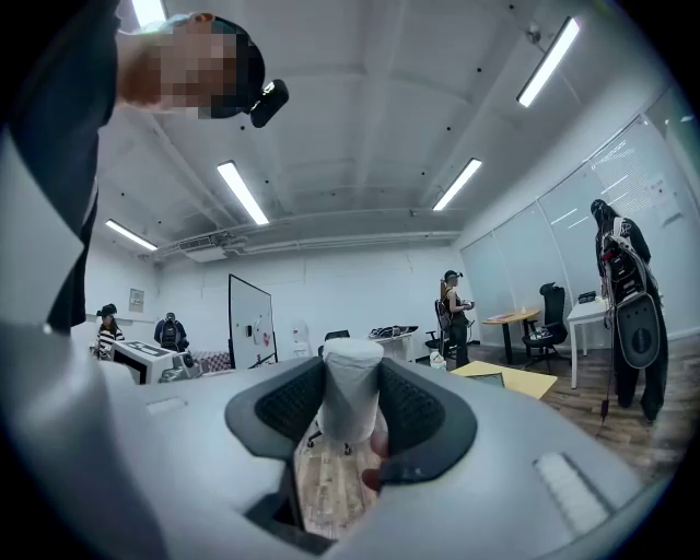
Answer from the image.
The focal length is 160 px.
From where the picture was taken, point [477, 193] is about 9 feet away.
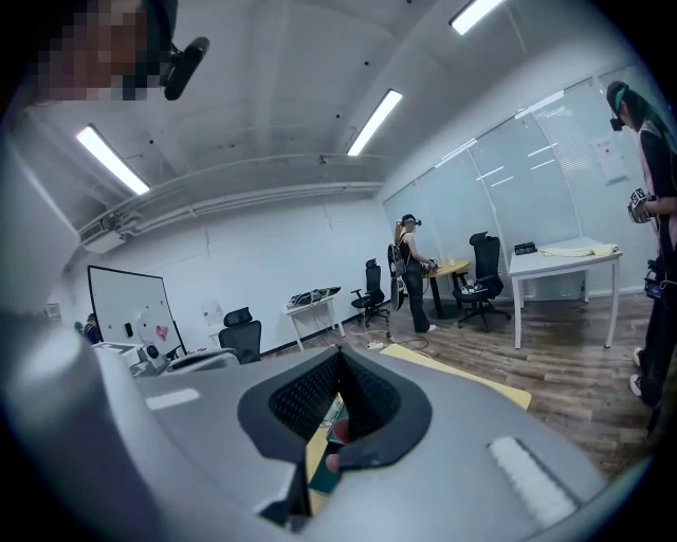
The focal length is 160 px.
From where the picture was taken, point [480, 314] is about 5 feet away.
